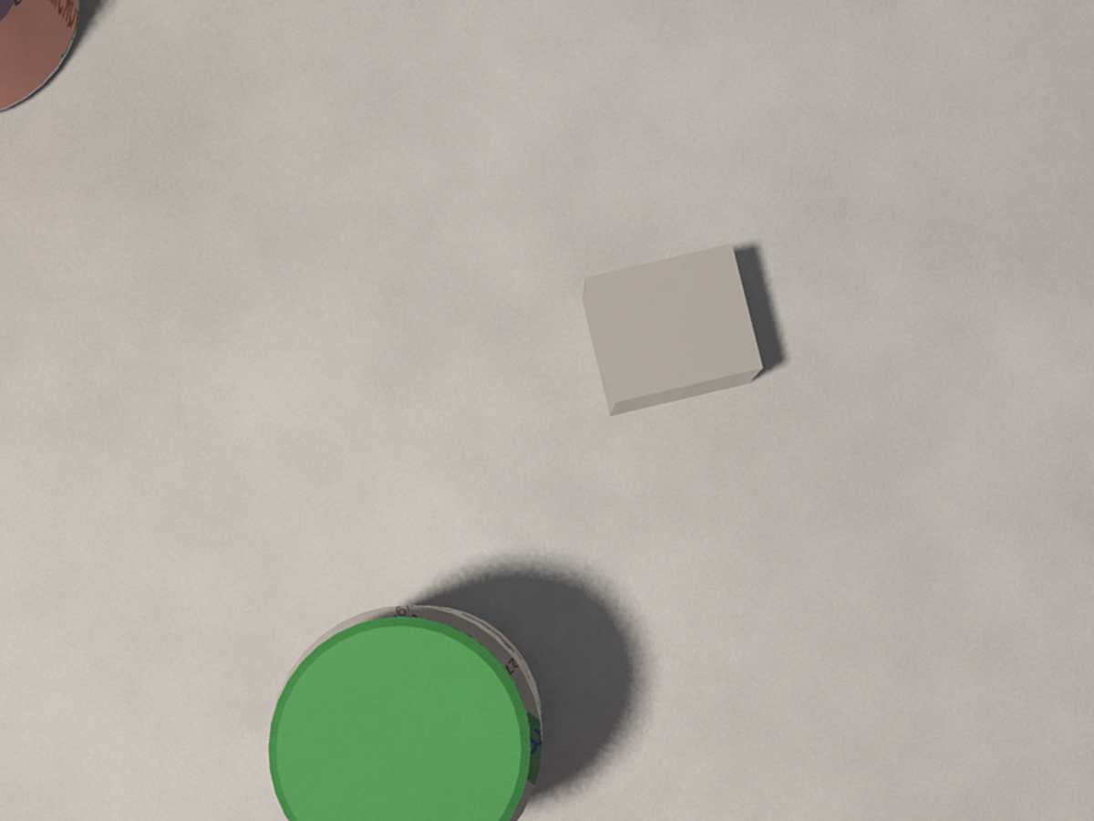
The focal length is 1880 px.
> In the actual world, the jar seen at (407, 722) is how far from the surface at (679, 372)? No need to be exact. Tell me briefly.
The distance is about 13 centimetres.
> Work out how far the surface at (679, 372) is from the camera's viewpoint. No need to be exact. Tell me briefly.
About 48 centimetres from the camera.
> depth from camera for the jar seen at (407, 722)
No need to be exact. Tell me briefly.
Its depth is about 40 centimetres.
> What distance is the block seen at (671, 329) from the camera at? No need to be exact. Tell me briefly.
Estimated at 48 centimetres.
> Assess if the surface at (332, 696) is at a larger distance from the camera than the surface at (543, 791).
No
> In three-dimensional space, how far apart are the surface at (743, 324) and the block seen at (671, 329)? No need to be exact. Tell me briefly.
About 2 centimetres apart.
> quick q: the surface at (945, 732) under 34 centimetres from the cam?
No
